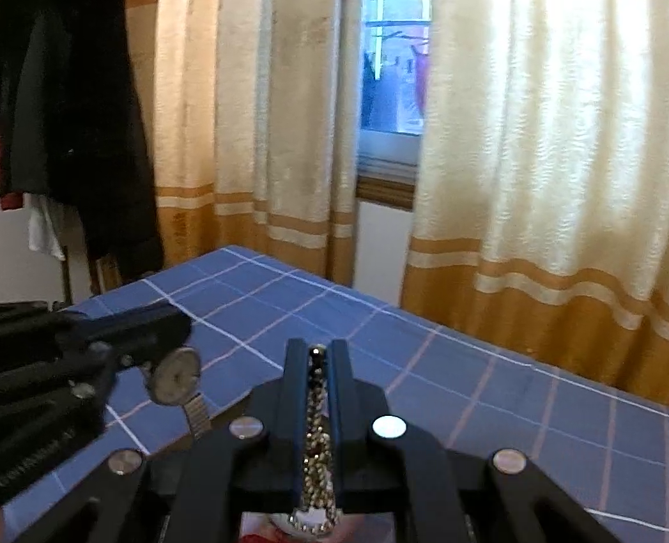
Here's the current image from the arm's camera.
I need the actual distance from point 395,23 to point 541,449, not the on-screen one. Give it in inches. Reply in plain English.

Roughly 40.1 inches.

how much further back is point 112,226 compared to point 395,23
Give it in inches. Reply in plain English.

Roughly 5.4 inches.

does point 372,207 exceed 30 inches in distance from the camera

Yes.

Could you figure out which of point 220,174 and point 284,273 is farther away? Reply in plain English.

Point 220,174 sits farther back.

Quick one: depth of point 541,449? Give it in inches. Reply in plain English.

I'd say 13.1 inches.

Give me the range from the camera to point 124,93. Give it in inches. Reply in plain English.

Roughly 35.2 inches from the viewpoint.

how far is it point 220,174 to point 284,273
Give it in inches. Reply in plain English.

About 22.1 inches apart.

